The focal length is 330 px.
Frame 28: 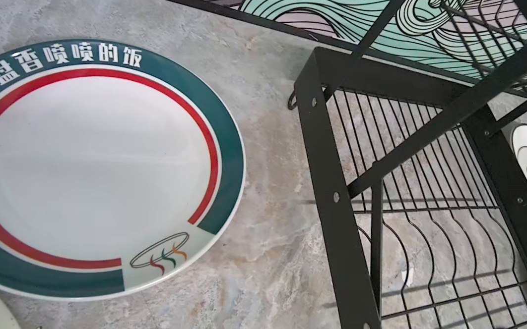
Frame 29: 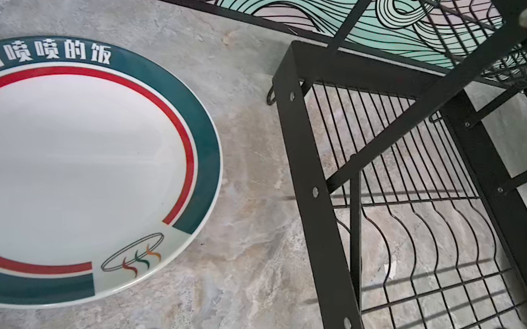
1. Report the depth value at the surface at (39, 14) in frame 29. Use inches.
13.1
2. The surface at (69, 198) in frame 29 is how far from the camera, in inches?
10.4
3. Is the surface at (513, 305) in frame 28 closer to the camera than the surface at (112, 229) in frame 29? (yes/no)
No
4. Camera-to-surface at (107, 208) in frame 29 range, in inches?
10.6
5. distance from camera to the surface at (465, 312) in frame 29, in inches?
12.8
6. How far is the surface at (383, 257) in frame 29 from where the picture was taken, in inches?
12.8
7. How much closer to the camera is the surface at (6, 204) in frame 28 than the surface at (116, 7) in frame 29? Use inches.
4.5
